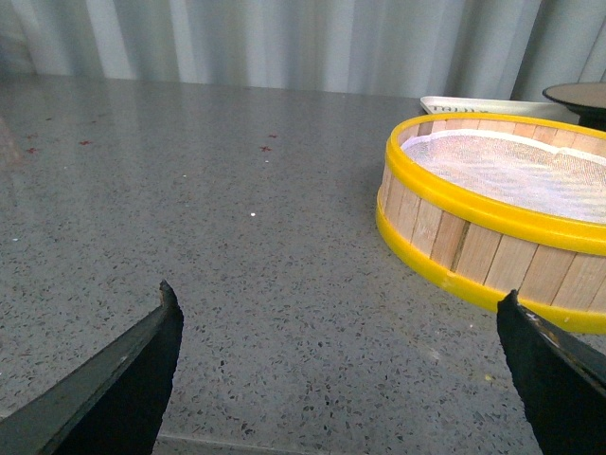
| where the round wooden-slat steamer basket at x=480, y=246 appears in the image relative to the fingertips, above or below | above |
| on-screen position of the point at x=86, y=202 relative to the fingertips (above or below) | above |
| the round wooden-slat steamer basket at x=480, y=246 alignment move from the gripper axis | right 9.4 centimeters, down 4.7 centimeters |
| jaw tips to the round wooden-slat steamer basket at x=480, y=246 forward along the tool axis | 10.7 centimeters |
